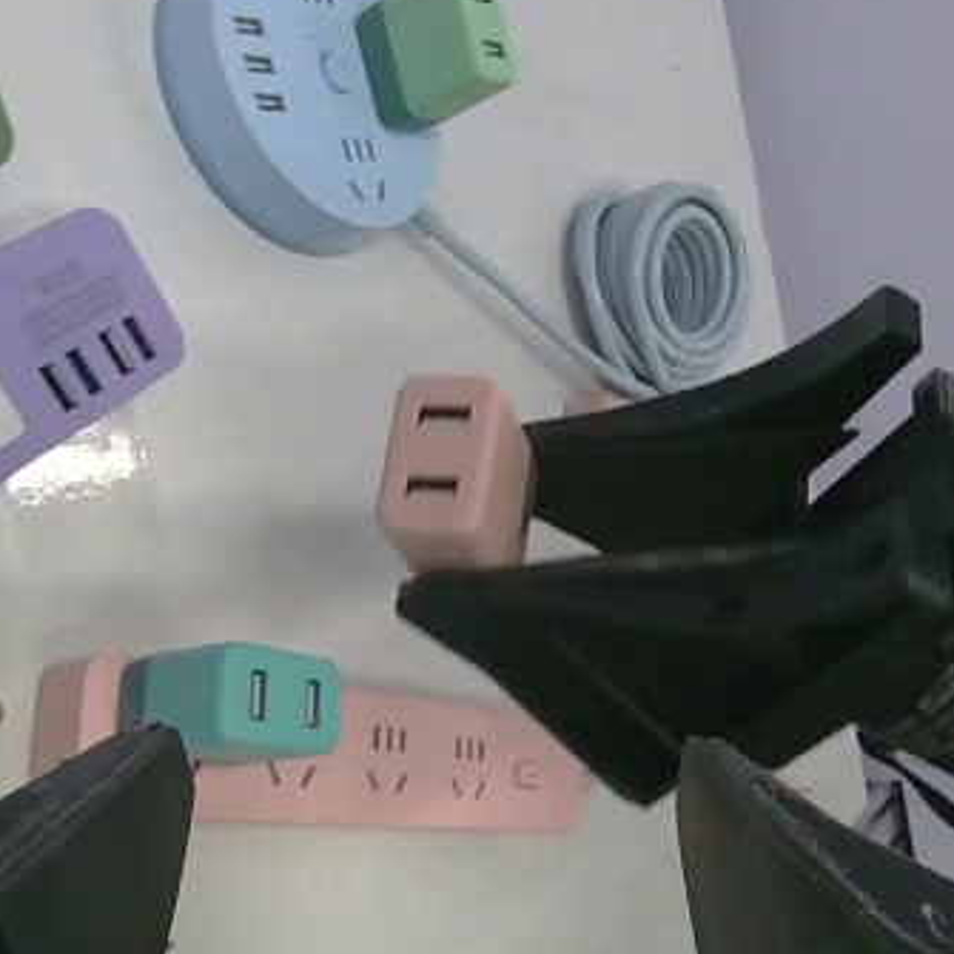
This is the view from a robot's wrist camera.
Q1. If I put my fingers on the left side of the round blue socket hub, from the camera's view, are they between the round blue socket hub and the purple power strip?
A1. yes

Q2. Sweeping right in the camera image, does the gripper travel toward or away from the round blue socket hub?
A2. away from

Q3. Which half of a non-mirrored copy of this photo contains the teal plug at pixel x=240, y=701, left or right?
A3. left

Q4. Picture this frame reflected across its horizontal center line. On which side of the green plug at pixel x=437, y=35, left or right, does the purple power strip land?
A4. left

